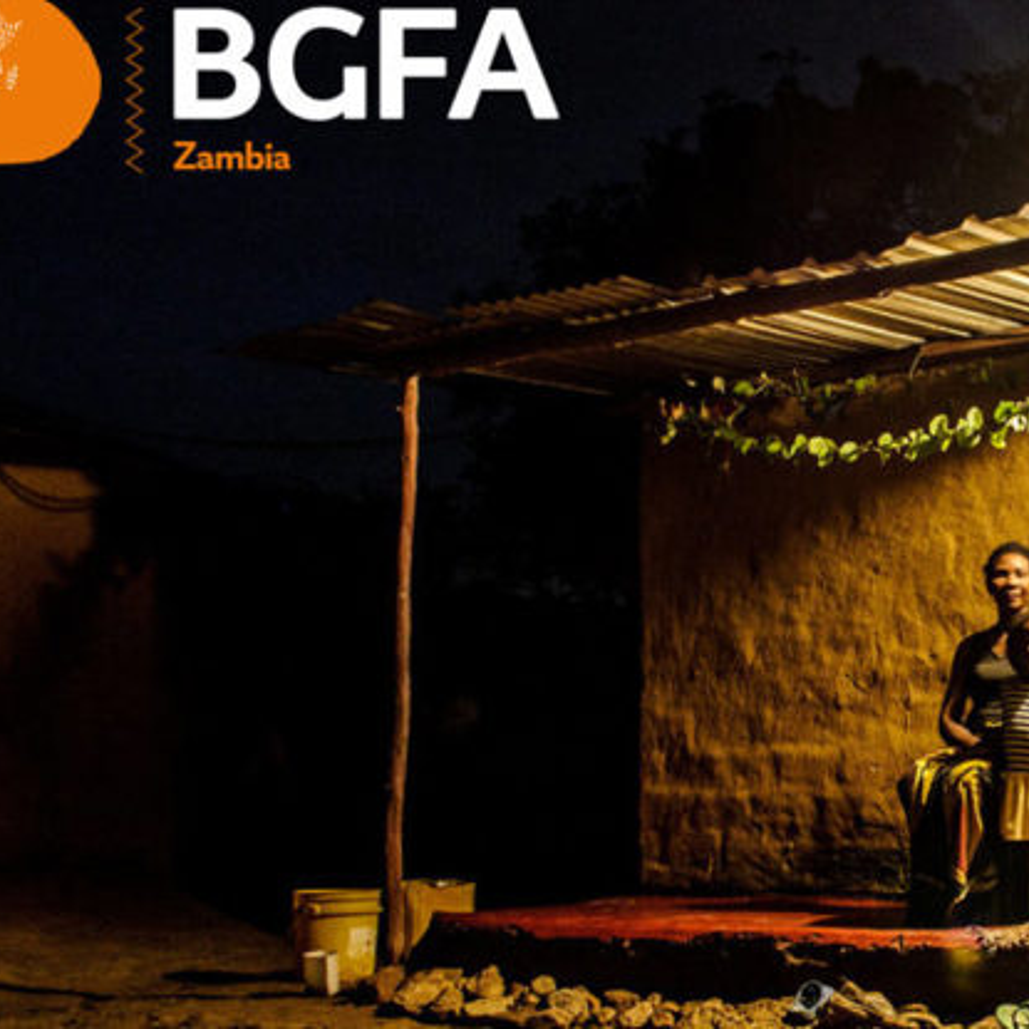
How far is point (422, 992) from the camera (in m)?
6.79
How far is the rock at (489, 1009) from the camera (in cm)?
652.3
